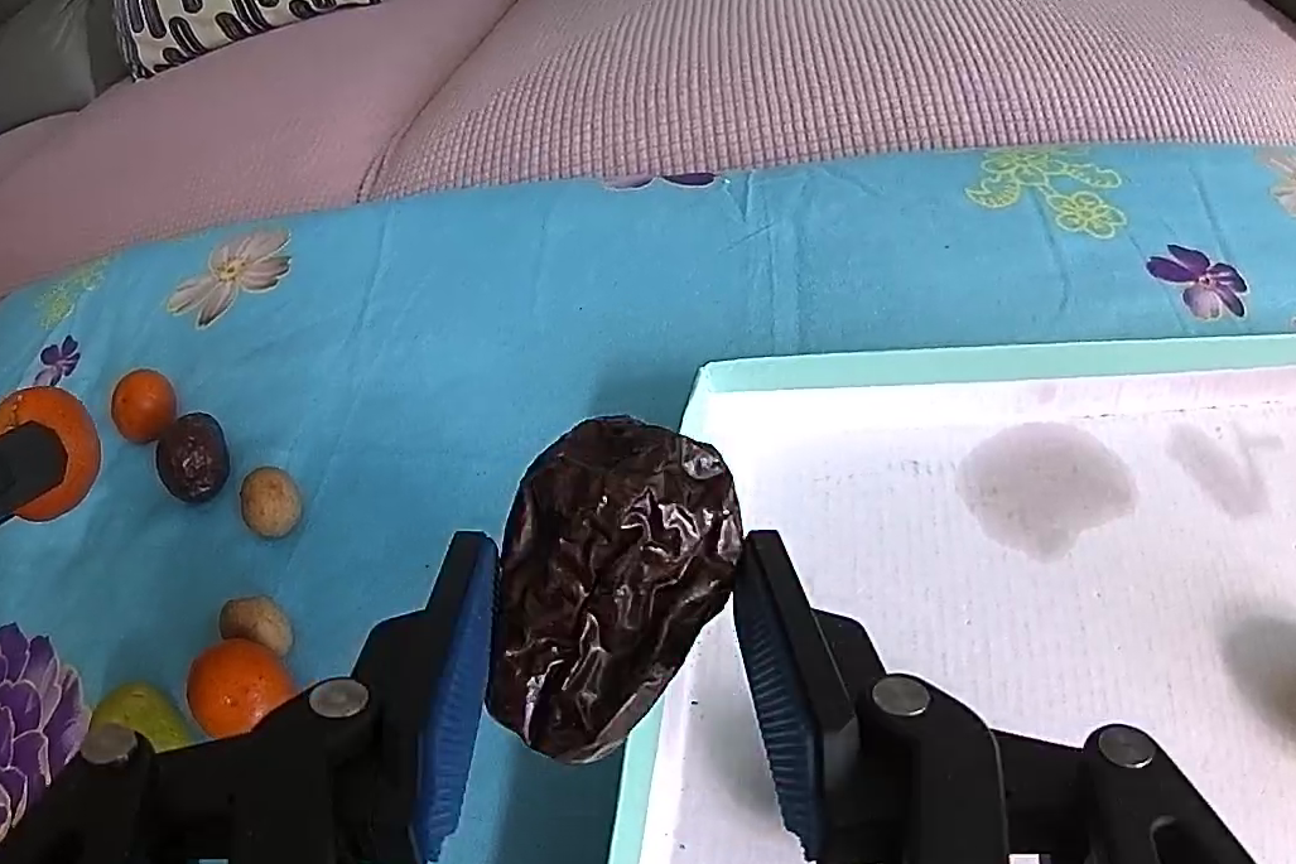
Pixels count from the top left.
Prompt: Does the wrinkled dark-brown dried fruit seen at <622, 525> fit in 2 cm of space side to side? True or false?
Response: false

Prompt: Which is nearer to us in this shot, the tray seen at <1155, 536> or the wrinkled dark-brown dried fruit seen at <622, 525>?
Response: The wrinkled dark-brown dried fruit is in front.

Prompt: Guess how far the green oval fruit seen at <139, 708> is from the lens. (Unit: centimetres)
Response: It's about 19.4 cm away.

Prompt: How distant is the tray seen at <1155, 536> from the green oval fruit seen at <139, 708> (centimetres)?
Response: Close to 31.9 cm.

